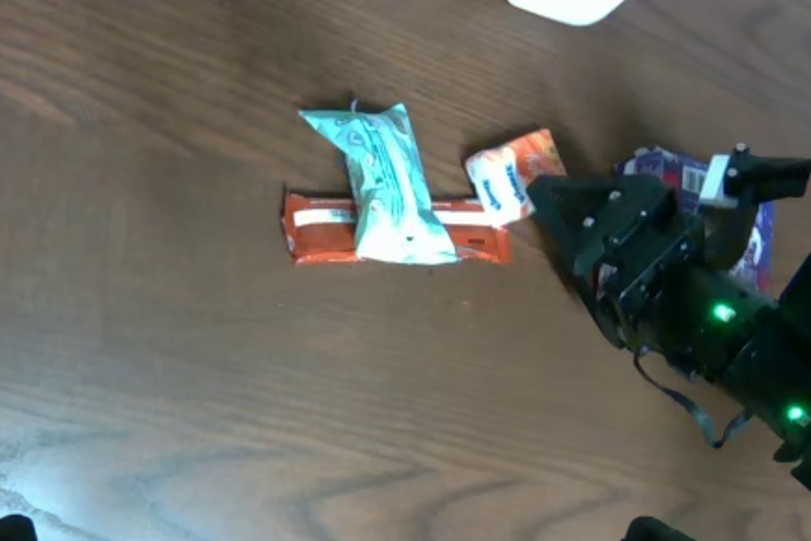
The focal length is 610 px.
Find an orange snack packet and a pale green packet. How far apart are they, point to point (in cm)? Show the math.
Orange snack packet: at (316, 217), depth: about 40.3 cm
Pale green packet: at (403, 235), depth: about 37.8 cm
Difference across the image: about 5.7 cm
Depth difference = 40.3 - 37.8 = 2.5 cm
Distance = sqrt(difference across the image^2 + depth difference^2) = sqrt(5.7^2 + 2.5^2) = 6.2 cm
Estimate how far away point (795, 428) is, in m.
0.30
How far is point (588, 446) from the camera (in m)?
0.50
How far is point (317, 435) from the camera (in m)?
0.42
